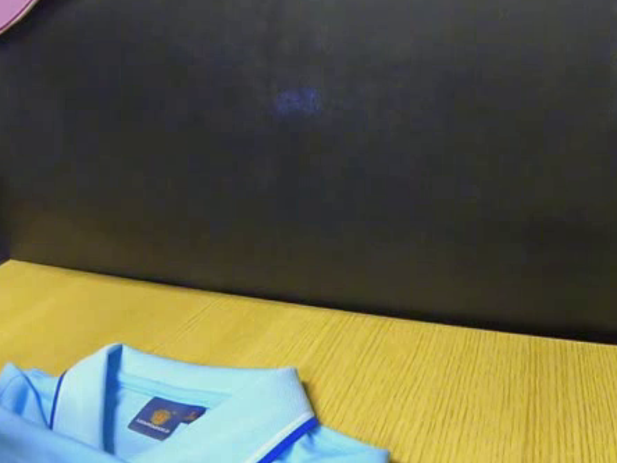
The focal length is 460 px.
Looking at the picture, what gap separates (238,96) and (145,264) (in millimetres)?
203

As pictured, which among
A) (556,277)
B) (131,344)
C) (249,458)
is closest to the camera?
(249,458)

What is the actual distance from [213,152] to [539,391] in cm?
28.1

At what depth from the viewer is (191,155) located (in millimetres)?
325

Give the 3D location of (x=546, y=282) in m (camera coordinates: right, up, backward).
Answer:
(0.152, -0.035, -0.253)

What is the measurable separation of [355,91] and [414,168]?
0.218ft

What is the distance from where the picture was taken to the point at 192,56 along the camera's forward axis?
0.291 m

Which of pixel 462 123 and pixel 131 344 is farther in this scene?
pixel 131 344

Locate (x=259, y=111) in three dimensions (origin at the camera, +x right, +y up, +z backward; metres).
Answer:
(-0.038, 0.091, -0.289)

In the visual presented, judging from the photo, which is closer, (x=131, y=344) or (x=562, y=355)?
(x=562, y=355)

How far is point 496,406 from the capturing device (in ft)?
0.656

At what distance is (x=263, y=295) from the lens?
363 mm

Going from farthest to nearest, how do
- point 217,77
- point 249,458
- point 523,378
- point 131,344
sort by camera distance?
point 131,344 > point 217,77 > point 523,378 > point 249,458

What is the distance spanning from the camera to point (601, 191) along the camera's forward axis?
0.215 meters

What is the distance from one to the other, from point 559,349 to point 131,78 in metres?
0.392

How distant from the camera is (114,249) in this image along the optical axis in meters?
0.412

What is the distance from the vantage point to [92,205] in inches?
15.45

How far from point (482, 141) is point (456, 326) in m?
0.151

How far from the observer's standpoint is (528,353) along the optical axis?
24.3 centimetres

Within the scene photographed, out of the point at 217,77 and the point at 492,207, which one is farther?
the point at 217,77

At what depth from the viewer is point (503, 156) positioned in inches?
9.27

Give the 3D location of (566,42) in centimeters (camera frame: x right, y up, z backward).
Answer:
(12.6, 12.7, -19.5)

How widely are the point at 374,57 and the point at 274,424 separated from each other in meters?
0.235
